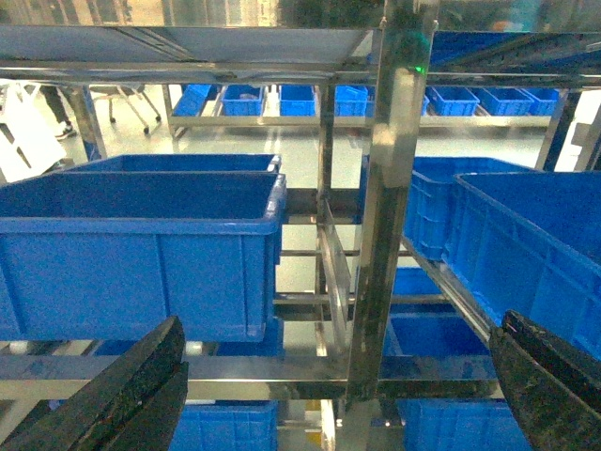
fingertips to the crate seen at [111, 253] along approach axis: 304 millimeters
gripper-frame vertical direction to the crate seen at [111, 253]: down
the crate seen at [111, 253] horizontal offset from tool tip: 244 millimeters to the left
